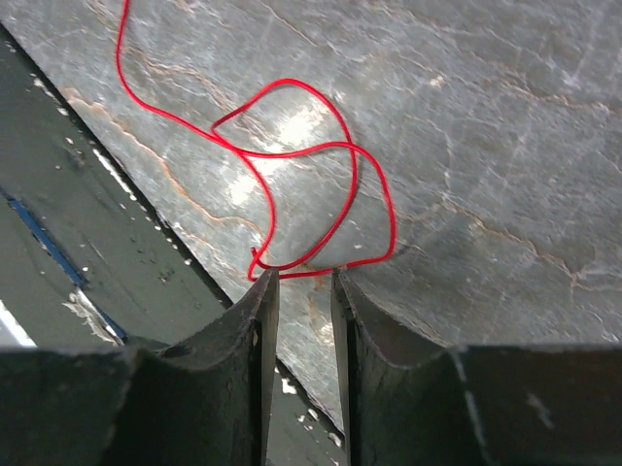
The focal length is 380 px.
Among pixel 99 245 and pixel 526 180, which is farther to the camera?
pixel 99 245

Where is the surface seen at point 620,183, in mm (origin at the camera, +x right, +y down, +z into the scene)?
(101, -16, 122)

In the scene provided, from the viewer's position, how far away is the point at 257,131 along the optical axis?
0.15m

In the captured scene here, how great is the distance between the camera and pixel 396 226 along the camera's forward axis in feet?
0.48

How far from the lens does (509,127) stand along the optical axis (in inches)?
5.05

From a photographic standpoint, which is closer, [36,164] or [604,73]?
[604,73]

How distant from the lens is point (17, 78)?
0.608 ft

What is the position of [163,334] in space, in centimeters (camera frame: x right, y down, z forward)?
(-7.2, 5.0, 18.8)

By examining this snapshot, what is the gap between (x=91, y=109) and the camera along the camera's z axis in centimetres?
17.7

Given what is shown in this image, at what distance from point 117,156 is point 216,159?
5.3 cm

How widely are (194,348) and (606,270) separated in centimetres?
13.5

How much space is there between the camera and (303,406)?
17.3 cm

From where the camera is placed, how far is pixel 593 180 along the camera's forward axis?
124 millimetres

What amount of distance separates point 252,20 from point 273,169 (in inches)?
2.28

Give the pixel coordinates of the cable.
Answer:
(393, 228)

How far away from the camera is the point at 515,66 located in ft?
0.41

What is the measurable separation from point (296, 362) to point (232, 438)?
0.11 metres

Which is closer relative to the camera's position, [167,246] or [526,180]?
[526,180]
